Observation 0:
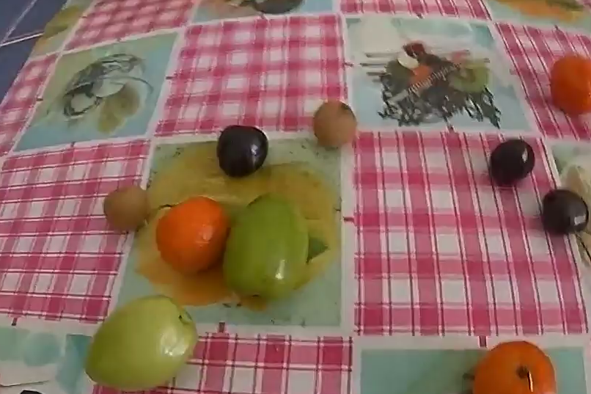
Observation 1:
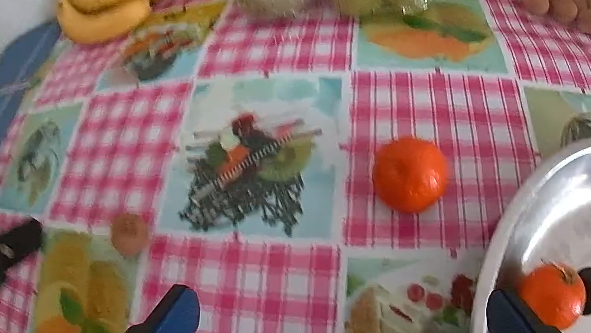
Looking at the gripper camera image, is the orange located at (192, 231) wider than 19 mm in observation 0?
Yes
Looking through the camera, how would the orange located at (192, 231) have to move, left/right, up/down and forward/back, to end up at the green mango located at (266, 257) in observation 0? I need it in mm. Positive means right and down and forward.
(32, 12, -13)
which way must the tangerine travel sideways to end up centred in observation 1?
left
